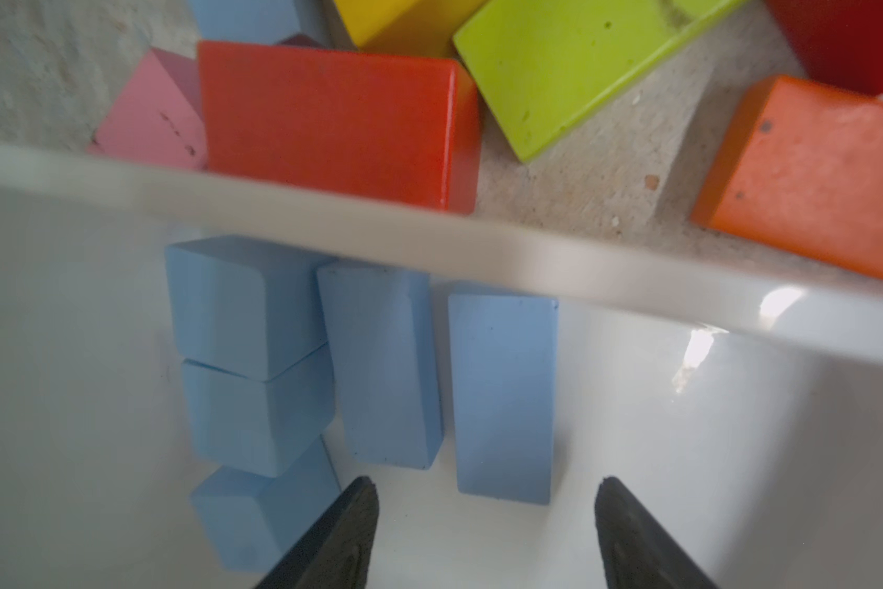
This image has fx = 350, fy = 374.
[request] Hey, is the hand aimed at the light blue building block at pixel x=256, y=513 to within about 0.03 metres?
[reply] no
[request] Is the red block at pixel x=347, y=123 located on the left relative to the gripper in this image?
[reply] yes
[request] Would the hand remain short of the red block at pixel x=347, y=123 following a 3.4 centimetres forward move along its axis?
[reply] no
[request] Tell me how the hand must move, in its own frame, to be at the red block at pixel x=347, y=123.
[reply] 0.029 metres to the left; 0.084 metres up; 0.017 metres forward
